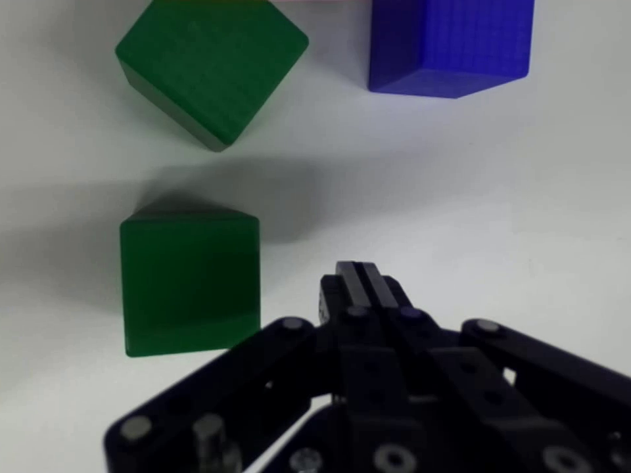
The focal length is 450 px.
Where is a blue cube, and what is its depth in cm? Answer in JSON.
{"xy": [451, 45], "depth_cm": 17.5}
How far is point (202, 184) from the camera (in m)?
0.209
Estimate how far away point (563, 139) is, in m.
0.249
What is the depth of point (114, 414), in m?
0.212
